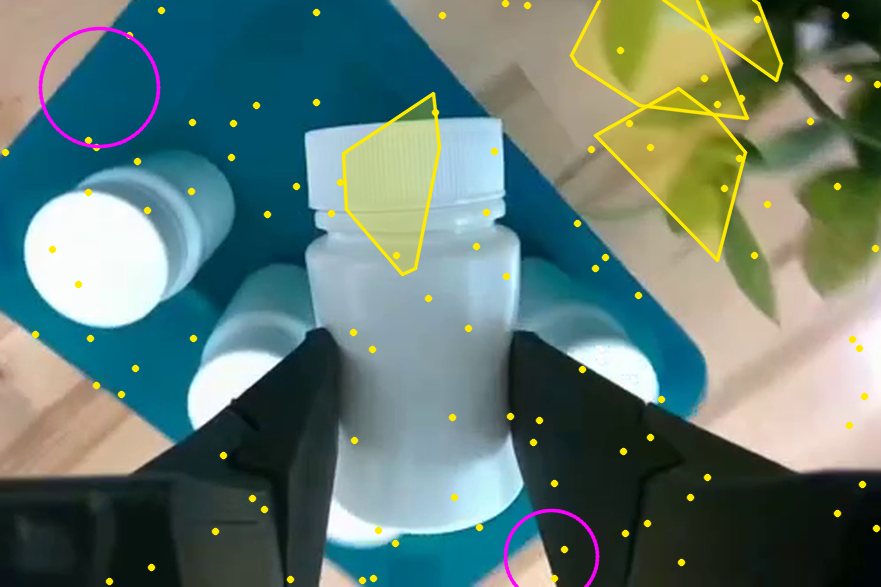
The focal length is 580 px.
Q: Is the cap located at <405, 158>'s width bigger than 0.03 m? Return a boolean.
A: False
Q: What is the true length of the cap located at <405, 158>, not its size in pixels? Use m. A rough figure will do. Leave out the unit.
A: 0.03
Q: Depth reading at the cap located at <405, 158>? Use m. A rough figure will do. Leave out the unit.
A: 0.09
